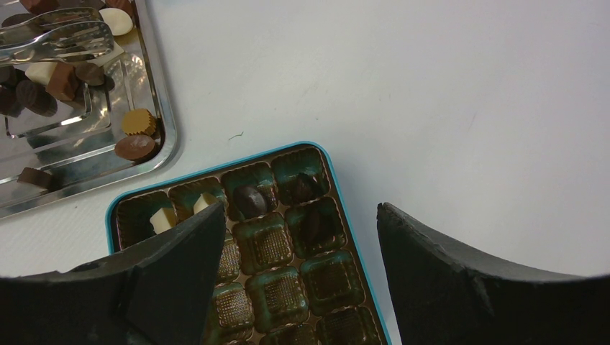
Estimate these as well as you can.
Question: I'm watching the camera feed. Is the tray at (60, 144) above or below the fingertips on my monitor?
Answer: In the photo, the tray at (60, 144) is above the fingertips.

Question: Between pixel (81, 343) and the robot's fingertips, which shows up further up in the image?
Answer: In the image, the robot's fingertips appear further up.

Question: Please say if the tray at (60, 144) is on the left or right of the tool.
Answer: Measured against the claw, the tray at (60, 144) lies left.

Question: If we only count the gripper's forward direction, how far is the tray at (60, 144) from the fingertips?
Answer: The approach depth from the fingertips to the tray at (60, 144) is about 14.3 centimeters.

